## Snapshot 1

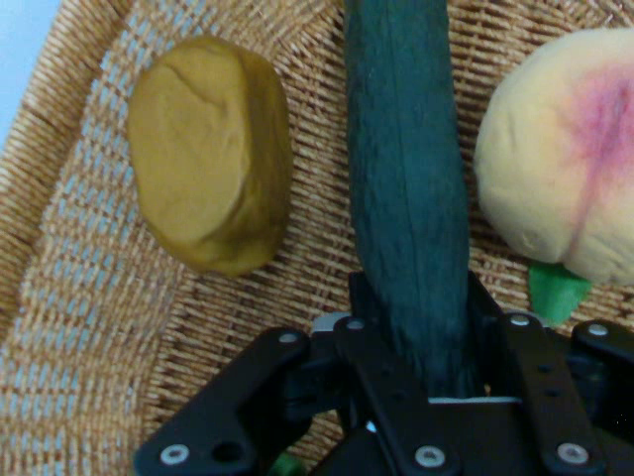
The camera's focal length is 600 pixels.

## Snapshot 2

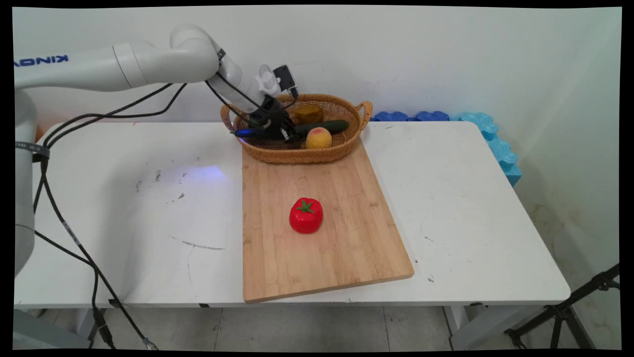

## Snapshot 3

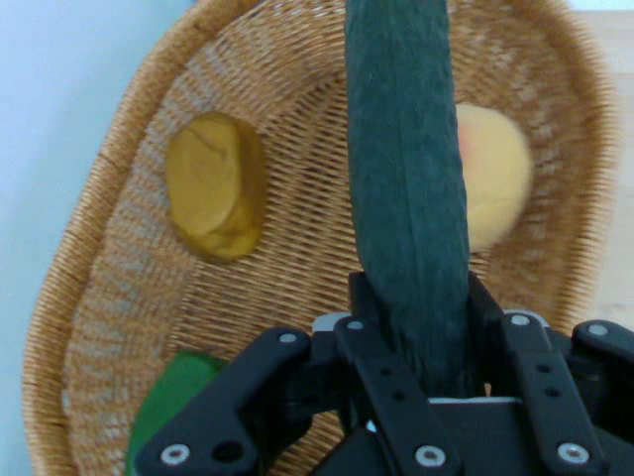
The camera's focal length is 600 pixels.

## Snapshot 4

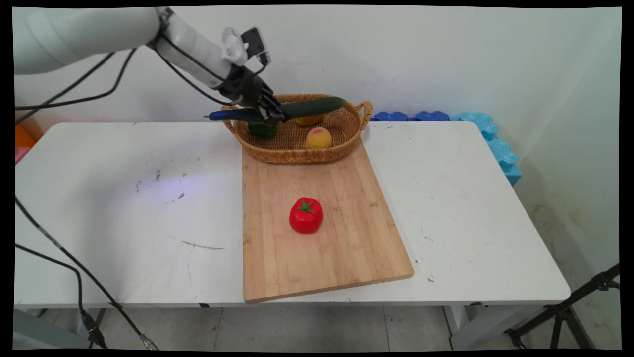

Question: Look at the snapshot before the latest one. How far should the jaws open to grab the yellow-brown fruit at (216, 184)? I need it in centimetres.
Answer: About 5.9 centimetres across.

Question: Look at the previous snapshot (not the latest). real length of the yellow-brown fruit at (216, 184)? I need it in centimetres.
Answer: Somewhere around 8.5 centimetres.

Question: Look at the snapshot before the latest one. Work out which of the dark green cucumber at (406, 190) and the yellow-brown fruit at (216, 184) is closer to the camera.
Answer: It looks like the dark green cucumber is nearer.

